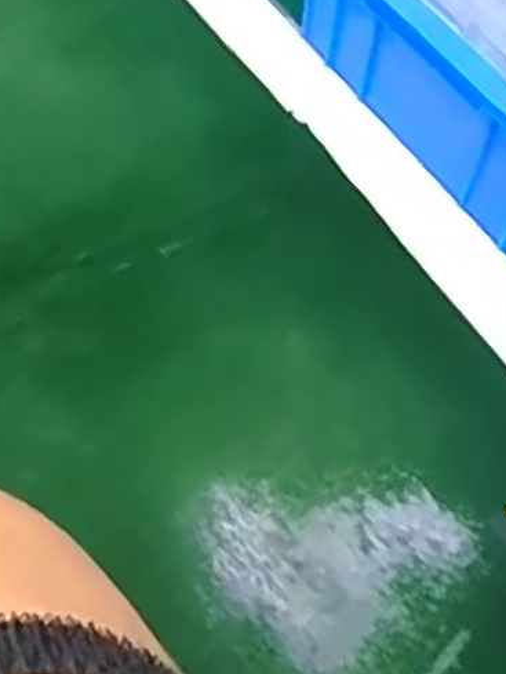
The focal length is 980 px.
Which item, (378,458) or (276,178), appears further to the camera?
(276,178)

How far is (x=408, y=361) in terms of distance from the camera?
0.416 meters

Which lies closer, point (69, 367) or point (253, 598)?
point (253, 598)

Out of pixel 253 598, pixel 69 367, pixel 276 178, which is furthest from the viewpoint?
pixel 276 178

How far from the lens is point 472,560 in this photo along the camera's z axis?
0.375 m

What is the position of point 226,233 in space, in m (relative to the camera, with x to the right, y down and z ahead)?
(-0.012, -0.048, 0.446)

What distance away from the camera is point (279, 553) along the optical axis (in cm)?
36.9

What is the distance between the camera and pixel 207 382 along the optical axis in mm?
402

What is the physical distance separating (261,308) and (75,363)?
3.27 inches

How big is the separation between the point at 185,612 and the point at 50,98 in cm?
25.6

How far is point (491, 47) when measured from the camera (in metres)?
0.441

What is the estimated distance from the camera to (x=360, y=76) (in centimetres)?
49.2

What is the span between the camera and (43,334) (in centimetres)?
40.9

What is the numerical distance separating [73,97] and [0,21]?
6.3cm

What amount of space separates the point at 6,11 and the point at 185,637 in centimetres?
33.0

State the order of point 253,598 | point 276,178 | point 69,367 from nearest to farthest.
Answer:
point 253,598 → point 69,367 → point 276,178

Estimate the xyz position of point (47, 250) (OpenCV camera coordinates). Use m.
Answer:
(-0.091, -0.039, 0.428)

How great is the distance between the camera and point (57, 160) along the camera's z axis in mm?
455

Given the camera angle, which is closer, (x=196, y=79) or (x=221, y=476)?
(x=221, y=476)

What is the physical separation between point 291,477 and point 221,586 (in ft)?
0.164

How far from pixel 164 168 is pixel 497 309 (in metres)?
0.166

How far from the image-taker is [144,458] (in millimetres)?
384

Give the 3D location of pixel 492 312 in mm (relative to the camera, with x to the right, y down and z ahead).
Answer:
(103, -11, 428)
